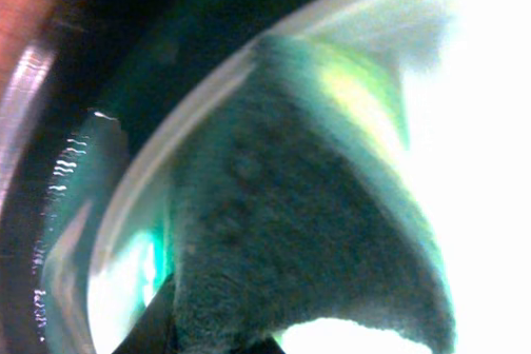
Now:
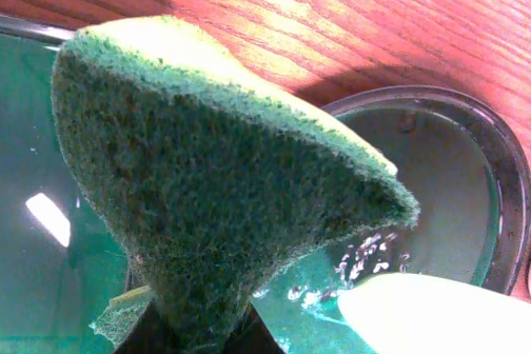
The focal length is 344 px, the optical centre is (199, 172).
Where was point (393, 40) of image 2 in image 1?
out of view
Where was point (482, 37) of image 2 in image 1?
out of view
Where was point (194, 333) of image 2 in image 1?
moved
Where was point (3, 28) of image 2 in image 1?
out of view
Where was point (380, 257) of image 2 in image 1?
out of view
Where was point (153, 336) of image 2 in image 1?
on the gripper
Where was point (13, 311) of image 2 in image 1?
out of view
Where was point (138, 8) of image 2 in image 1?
out of view
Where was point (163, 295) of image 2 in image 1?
on the gripper
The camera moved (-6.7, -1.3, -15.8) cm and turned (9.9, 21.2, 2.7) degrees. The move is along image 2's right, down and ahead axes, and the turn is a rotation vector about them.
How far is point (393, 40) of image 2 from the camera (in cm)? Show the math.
Match in image 1: out of view, so can't triangulate
Depth ≈ 23.4 cm
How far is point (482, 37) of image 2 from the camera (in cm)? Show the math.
Match in image 1: out of view, so can't triangulate
Depth ≈ 25.5 cm
